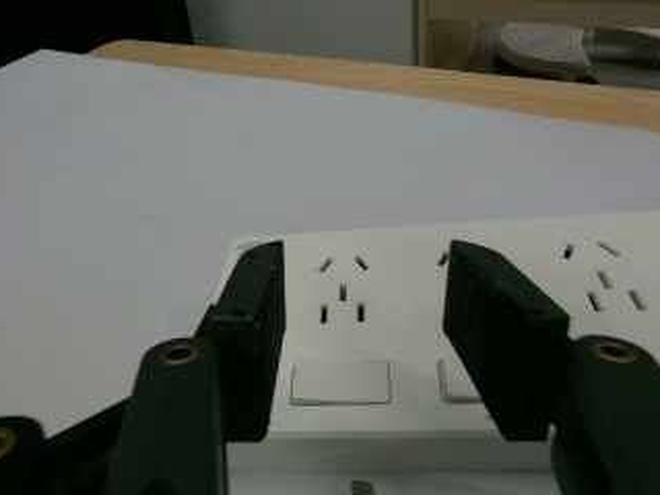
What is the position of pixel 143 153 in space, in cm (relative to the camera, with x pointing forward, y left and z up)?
(30.4, 12.7, 6.4)

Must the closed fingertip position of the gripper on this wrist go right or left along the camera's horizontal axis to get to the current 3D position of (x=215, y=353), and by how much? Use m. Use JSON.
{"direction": "left", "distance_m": 0.026}

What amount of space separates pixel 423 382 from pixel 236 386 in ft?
0.239

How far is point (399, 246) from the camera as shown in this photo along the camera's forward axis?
17.3cm

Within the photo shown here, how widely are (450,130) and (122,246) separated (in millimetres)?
200

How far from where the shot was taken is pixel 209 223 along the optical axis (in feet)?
0.781

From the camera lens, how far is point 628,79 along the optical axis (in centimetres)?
154.3

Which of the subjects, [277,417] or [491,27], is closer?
[277,417]

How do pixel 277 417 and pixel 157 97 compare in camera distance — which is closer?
pixel 277 417

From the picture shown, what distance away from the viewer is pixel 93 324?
0.196m

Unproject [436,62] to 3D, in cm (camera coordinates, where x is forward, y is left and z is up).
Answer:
(144.7, -34.3, 59.6)

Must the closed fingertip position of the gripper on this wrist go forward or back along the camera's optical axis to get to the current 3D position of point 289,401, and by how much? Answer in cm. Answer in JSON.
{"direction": "forward", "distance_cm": 1.9}

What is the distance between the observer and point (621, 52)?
5.361 ft

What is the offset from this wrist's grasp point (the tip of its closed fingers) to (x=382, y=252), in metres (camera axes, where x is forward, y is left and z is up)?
(0.059, -0.012, 0.004)

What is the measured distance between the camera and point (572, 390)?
6.5cm

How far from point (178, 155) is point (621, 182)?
0.257m

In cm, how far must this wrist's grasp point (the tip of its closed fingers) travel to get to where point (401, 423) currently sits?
4.5

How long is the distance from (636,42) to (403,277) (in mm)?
1920

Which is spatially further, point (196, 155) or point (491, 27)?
point (491, 27)

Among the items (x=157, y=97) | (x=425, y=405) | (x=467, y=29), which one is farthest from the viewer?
(x=467, y=29)

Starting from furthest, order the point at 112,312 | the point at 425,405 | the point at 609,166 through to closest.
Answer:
the point at 609,166
the point at 112,312
the point at 425,405

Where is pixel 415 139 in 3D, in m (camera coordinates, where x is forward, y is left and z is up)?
(0.272, -0.052, 0.066)

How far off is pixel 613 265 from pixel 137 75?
0.418 metres

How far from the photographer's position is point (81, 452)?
0.063 metres

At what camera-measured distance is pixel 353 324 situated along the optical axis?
0.149 m

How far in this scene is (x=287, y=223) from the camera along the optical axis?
230mm

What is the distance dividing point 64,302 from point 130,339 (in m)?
0.048
